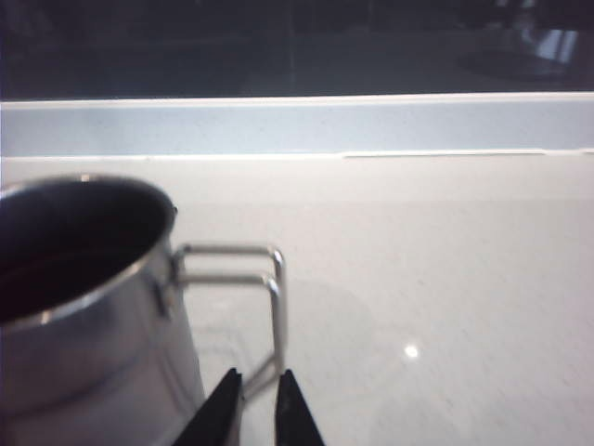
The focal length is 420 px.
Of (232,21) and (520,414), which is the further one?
(232,21)

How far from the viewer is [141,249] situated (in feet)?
0.466

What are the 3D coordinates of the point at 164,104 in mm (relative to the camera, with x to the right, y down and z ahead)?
(-131, -111, 403)

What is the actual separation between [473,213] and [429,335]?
0.138 meters

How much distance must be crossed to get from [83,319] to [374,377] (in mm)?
142

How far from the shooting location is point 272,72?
405 mm

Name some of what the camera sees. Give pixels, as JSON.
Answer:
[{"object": "wire loop handle", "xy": [264, 297]}]

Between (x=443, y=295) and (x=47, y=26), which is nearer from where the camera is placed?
(x=443, y=295)

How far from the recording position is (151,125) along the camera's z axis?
41.1 cm

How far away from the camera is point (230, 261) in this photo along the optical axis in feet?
0.904

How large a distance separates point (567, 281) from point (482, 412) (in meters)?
0.117

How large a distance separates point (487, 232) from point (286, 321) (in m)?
0.161

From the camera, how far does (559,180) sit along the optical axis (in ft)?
1.189

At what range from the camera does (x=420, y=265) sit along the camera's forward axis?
26.7 cm

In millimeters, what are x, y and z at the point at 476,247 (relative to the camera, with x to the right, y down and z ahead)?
(116, 17, 282)

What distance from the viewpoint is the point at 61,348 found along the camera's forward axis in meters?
0.090

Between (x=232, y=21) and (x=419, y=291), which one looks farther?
(x=232, y=21)

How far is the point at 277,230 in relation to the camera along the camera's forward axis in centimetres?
30.7
